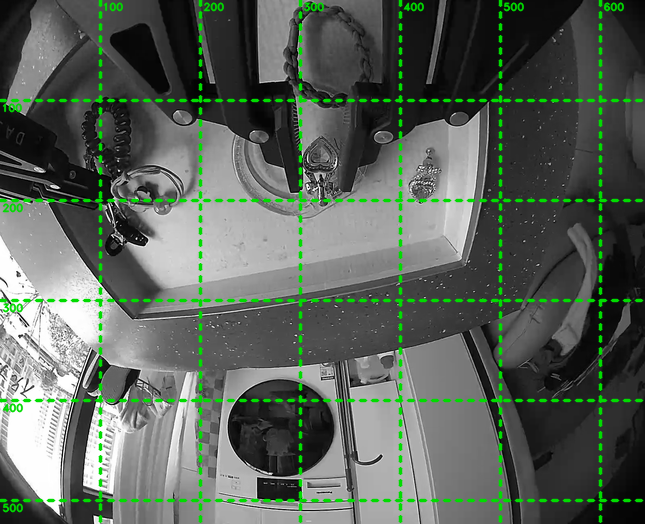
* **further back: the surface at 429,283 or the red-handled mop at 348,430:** The red-handled mop at 348,430
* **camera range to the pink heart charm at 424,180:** 0.14 metres
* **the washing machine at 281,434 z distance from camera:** 0.85 metres
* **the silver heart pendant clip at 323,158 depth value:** 0.12 metres
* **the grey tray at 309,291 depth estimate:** 0.17 metres
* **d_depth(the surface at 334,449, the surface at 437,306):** 0.53 metres
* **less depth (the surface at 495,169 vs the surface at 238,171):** The surface at 238,171
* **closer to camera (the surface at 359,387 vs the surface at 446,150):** The surface at 446,150
